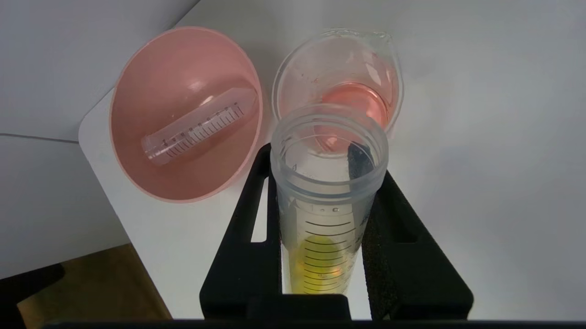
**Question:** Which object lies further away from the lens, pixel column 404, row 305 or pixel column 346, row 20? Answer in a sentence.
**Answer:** I'd go with pixel column 346, row 20.

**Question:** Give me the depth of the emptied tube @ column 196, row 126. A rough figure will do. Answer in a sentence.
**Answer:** I'd say 0.28 metres.

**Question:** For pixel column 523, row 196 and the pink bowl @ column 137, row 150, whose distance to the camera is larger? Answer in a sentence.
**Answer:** The pink bowl @ column 137, row 150 is the farther one.

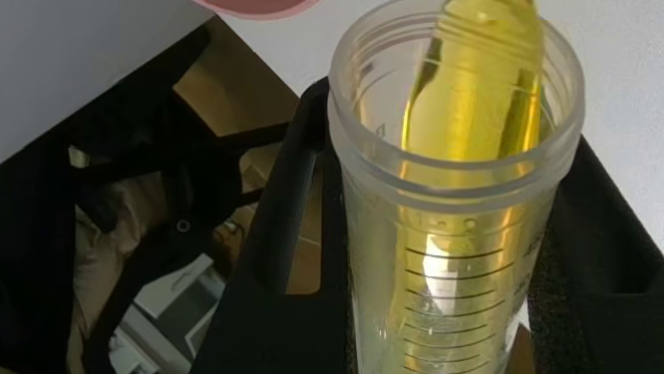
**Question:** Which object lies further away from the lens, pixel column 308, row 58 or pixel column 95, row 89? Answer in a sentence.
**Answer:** I'd go with pixel column 95, row 89.

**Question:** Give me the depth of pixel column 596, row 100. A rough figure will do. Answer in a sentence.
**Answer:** I'd say 0.26 metres.

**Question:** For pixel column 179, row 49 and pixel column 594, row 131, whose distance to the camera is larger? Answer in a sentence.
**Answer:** Pixel column 179, row 49 is the farther one.

